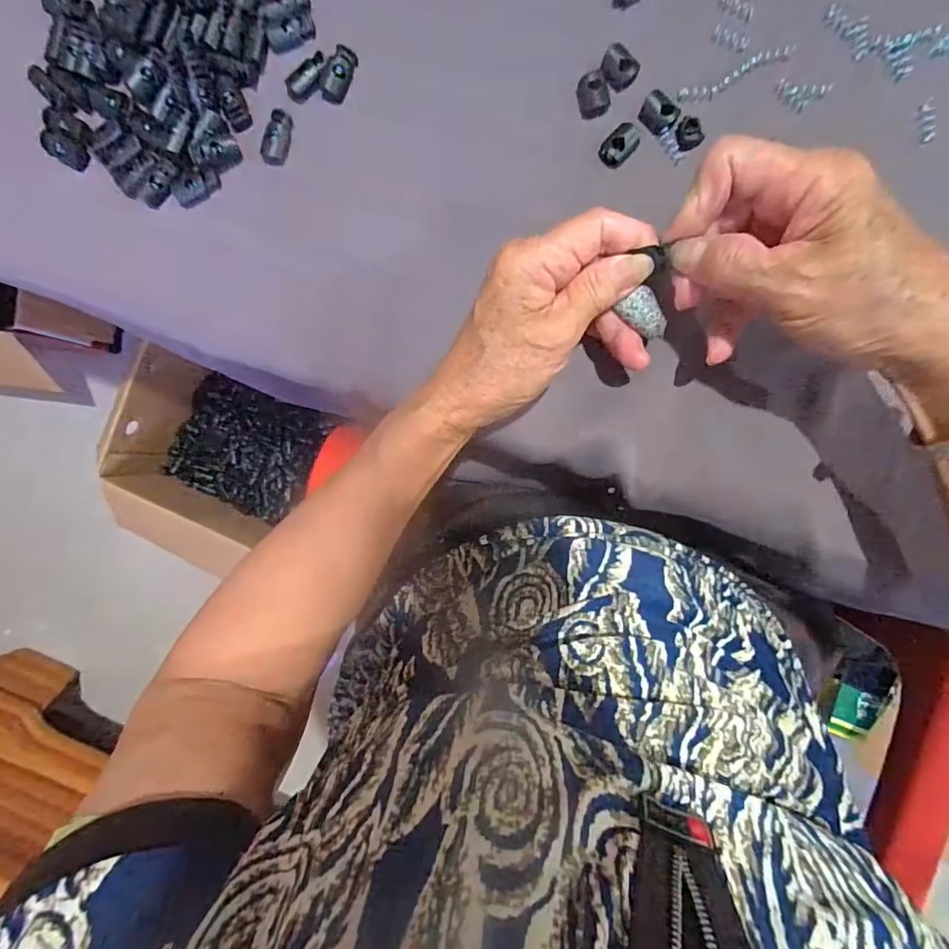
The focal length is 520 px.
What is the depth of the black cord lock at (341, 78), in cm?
30.7
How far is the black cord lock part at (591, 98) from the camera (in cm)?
29.4
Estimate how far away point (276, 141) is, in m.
0.307
